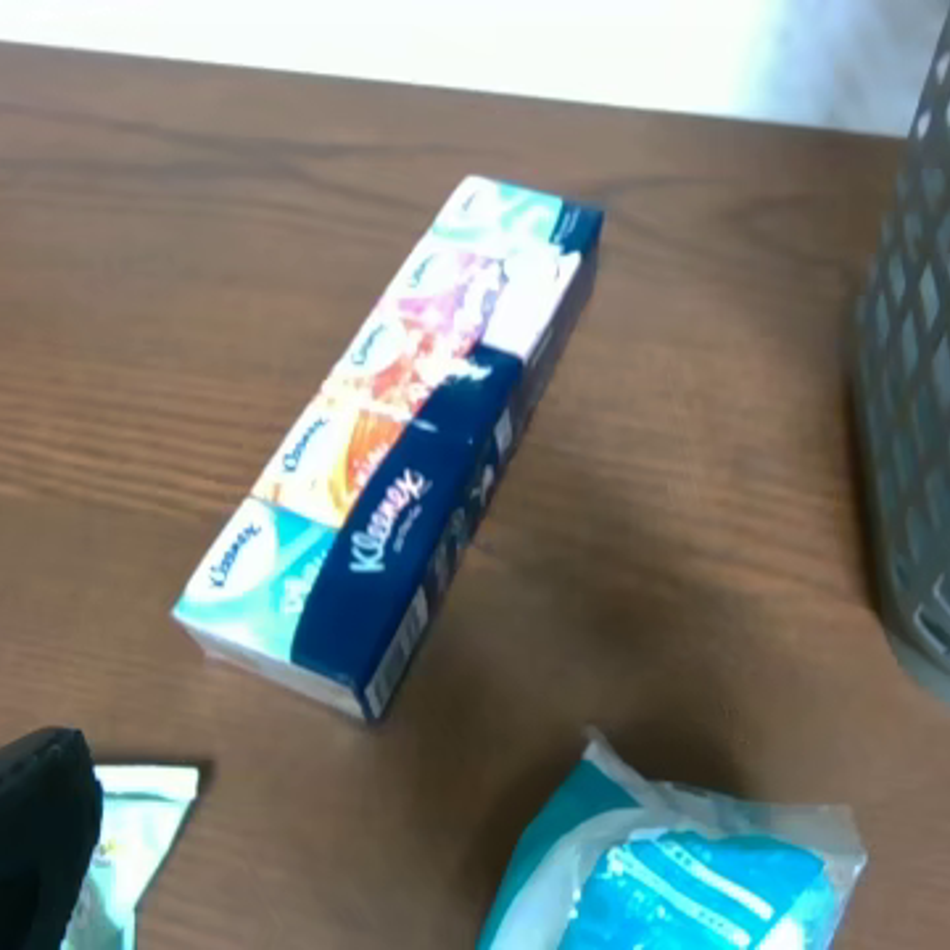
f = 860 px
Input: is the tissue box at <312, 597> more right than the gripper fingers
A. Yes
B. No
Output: B
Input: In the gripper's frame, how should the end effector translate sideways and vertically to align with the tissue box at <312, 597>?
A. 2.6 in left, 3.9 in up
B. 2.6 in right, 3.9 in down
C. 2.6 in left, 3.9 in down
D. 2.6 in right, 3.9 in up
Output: C
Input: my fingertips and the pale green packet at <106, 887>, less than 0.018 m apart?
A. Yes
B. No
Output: B
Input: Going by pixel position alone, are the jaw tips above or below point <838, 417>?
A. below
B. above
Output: A
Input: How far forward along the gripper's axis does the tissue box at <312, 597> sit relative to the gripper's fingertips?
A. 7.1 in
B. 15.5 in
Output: A
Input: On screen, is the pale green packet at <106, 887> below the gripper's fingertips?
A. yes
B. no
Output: A
